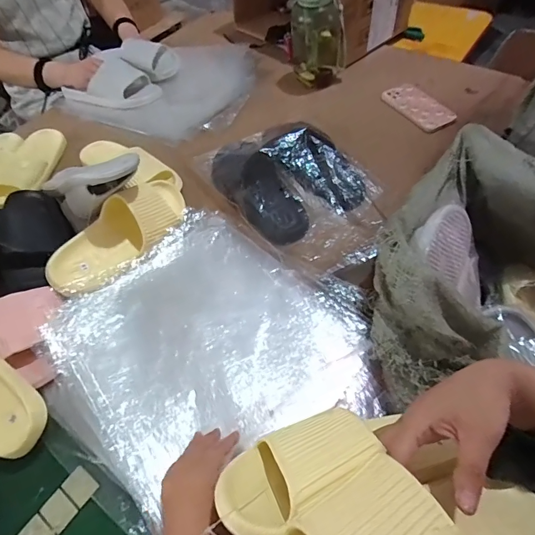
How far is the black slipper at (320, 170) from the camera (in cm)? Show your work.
Opposite edges: (281, 133), (363, 202)
Actual span across the line of sight: about 19.0 cm
Span in pixels = sqrt((363 - 281)^2 + (202 - 133)^2) = 107 px
Focal length: about 390 px
Distance from the camera = focal length * actual span / span in pixels = 390 * 19.0 / 107 = 69.3 cm
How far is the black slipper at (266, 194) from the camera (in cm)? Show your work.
Opposite edges: (220, 151), (302, 237)
Actual span across the line of sight: about 21.6 cm
Span in pixels = sqrt((302 - 220)^2 + (237 - 151)^2) = 119 px
Distance from the camera = focal length * actual span / span in pixels = 390 * 21.6 / 119 = 70.8 cm
